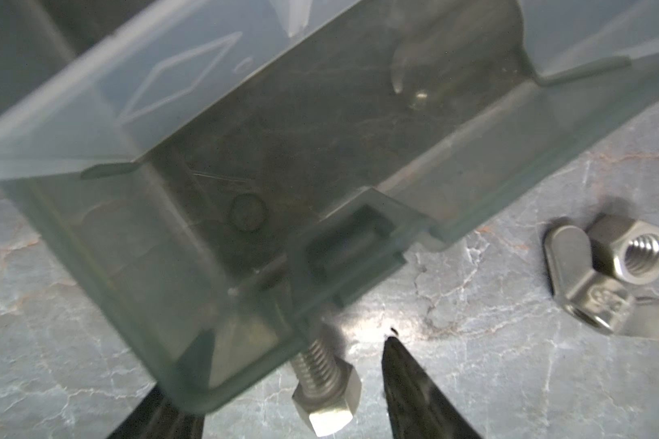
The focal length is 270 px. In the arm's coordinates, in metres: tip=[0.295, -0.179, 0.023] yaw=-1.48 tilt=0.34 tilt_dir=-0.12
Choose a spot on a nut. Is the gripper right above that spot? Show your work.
Nut: at (327, 414)
Where the gripper would land: (290, 315)
Error right in the image ≈ 0.011 m
Error up in the image ≈ -0.022 m
Image right, in the arm's axes = (cos(yaw), sin(yaw)) = (cos(-1.48), sin(-1.48)) = (0.091, -0.996)
Image up, in the arm's axes = (-sin(yaw), cos(yaw)) = (0.996, 0.091)
Move = error right · image right + error up · image up = 0.011 · (0.091, -0.996) + (-0.022) · (0.996, 0.091) = (-0.021, -0.013) m
Goal = tip + move = (0.295, -0.179) + (-0.021, -0.013) = (0.274, -0.192) m
Distance to move = √((-0.021)² + (-0.013)²) = 0.025 m
Lined up (within 0.02 m)? 0.025 ≥ 0.02, so no
